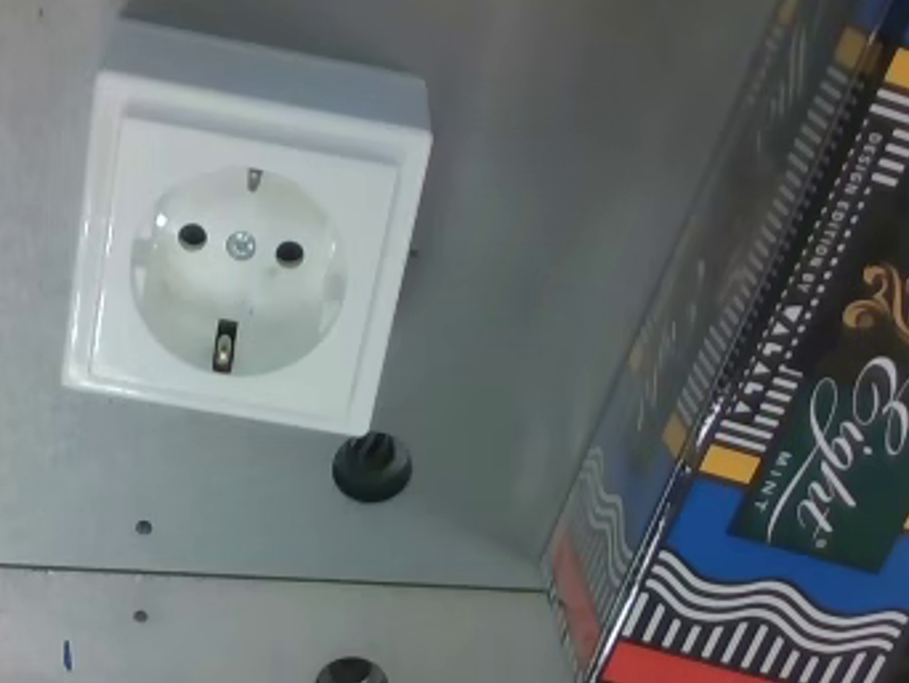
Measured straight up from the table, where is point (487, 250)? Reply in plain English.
Its height is 0.0 centimetres.
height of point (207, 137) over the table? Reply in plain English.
Its height is 4.9 centimetres.
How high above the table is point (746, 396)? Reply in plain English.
Its height is 6.0 centimetres.
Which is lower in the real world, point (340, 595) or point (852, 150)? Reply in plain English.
It's point (340, 595).
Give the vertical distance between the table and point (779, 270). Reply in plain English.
It's 5.9 centimetres up.
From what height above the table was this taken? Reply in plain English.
It's 33.3 centimetres up.
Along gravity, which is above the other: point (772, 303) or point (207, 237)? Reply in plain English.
It's point (772, 303).
